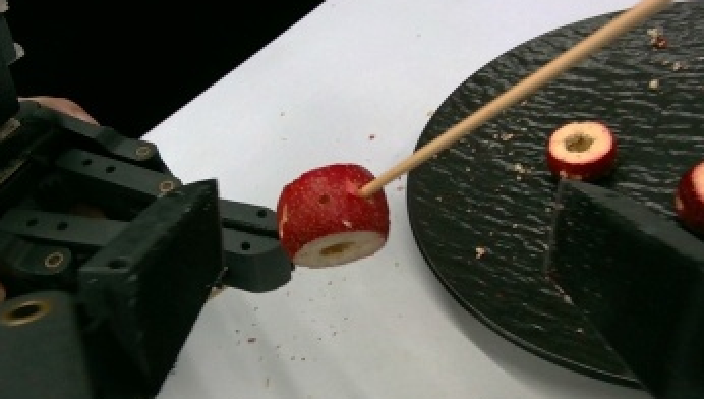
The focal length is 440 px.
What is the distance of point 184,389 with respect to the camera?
0.24 meters

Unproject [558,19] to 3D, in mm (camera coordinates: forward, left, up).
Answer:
(305, -145, 126)

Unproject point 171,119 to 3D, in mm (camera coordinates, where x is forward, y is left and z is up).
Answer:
(488, 201, 90)

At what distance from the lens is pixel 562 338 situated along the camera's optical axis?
0.15 m

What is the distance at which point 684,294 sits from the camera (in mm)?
63

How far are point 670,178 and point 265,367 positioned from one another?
205 mm

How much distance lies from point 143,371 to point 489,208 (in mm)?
176

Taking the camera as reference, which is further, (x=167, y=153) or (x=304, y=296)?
(x=167, y=153)

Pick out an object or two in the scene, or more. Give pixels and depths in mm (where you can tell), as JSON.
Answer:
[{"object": "skewer", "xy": [556, 68]}, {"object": "black plate", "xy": [530, 275], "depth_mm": 181}]

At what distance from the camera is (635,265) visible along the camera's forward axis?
0.234ft

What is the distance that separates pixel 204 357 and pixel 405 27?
1.018ft

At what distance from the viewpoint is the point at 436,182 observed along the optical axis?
23.0 cm

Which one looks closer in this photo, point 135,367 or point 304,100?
point 135,367

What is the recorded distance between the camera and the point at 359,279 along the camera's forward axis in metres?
0.24

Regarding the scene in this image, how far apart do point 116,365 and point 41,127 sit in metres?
0.13

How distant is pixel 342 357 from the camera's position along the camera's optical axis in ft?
0.69

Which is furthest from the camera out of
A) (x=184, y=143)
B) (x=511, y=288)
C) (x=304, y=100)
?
(x=184, y=143)

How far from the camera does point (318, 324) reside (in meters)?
0.23
